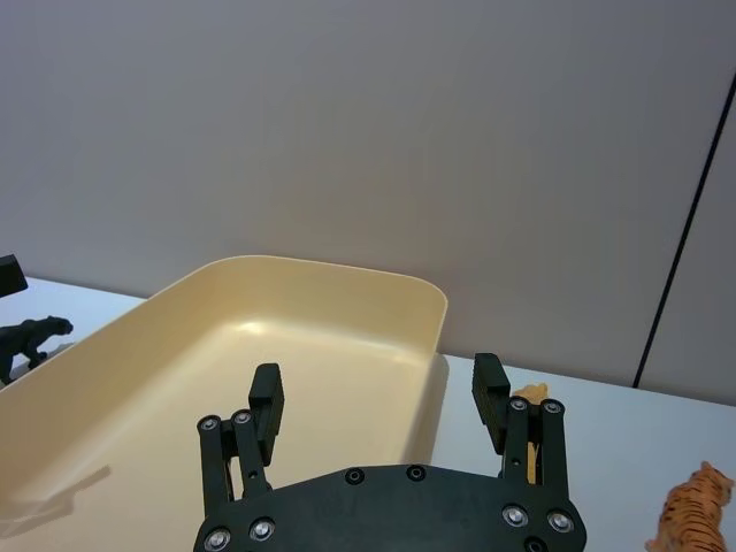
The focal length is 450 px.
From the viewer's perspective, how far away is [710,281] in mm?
357

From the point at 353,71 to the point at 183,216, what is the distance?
0.244 metres

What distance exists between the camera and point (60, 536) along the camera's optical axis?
284mm

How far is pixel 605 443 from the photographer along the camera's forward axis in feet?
1.174

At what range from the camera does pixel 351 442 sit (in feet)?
1.173

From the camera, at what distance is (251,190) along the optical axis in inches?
17.71

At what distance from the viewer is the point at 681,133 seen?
1.054 feet

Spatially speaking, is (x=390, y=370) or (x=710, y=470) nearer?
(x=710, y=470)

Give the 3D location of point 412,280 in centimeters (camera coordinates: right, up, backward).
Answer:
(4.3, -0.3, -43.1)

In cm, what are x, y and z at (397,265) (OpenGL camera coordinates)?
(3.0, 1.1, -43.8)

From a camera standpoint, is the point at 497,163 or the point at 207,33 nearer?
the point at 497,163

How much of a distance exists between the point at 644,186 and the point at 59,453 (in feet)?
1.549

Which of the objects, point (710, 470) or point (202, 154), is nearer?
point (710, 470)

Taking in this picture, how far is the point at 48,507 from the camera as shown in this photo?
30.0 centimetres

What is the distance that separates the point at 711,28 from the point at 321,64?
0.903 feet

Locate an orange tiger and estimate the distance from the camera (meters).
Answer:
(690,511), 0.246 meters

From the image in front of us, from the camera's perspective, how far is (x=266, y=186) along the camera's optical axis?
443 mm

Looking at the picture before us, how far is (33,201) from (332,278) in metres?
0.389
